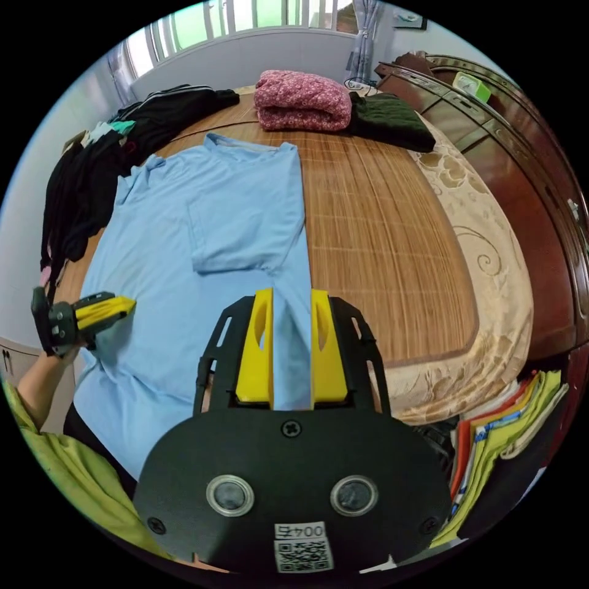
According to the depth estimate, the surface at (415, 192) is 31.3 centimeters from the camera.
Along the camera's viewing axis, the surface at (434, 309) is 23.6 centimeters out.
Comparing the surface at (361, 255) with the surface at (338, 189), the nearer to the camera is the surface at (361, 255).
